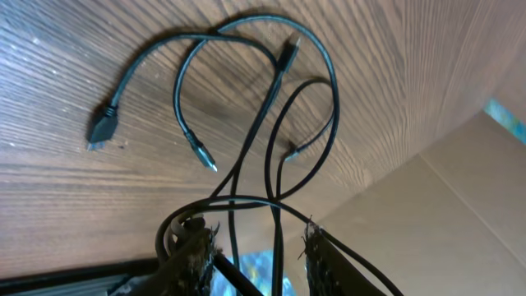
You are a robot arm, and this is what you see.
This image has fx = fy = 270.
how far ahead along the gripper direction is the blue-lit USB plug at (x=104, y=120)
Roughly 9.8 cm ahead of the tips.

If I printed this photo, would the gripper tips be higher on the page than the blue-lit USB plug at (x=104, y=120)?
No.

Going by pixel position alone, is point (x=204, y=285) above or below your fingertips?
Point (x=204, y=285) appears below the fingertips in the image.

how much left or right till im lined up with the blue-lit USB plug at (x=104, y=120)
Just about 10.7 cm to the left.

